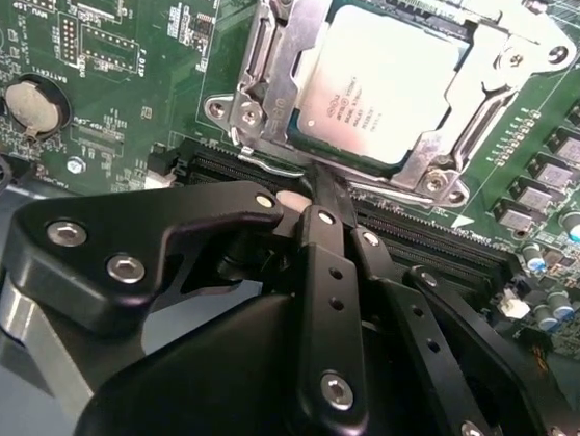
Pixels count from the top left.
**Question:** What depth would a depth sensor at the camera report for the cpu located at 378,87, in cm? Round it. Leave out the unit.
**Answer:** 13

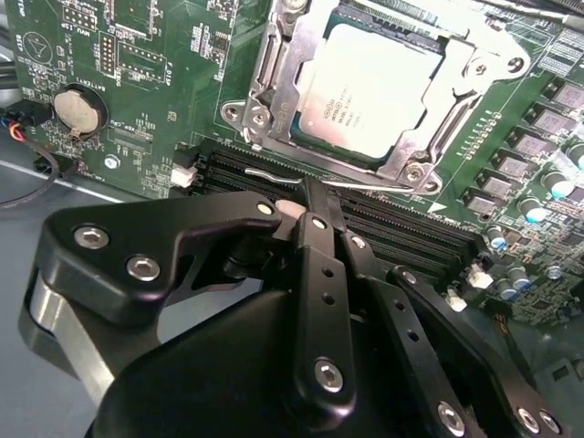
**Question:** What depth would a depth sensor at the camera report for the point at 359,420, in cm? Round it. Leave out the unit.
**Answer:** 7

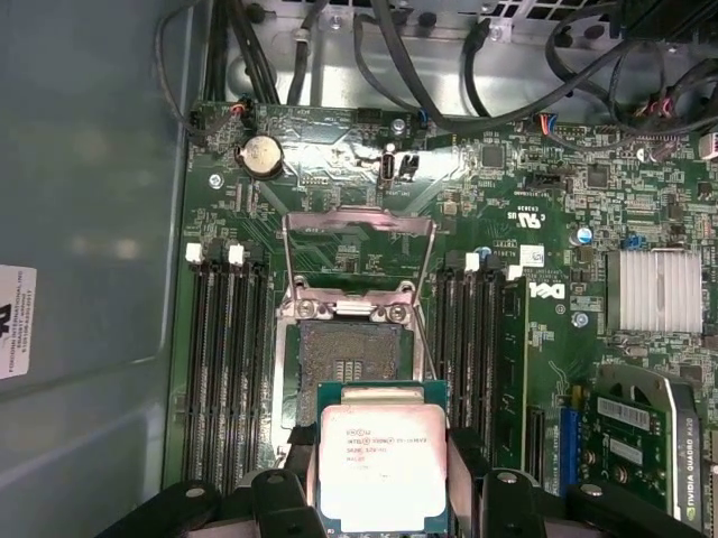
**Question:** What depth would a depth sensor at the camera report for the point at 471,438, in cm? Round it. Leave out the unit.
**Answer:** 13

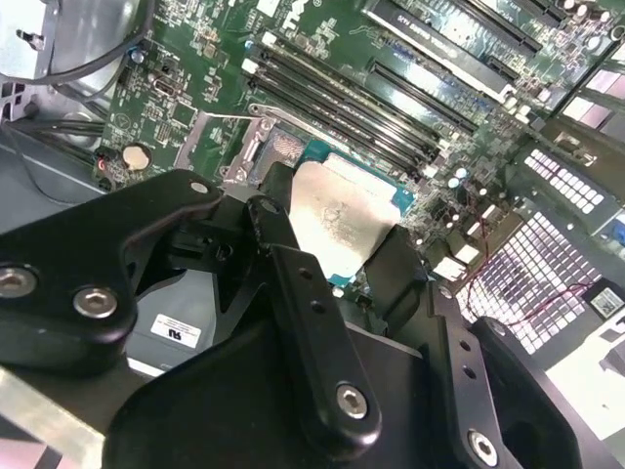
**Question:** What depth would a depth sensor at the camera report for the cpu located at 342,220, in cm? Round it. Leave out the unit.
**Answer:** 14

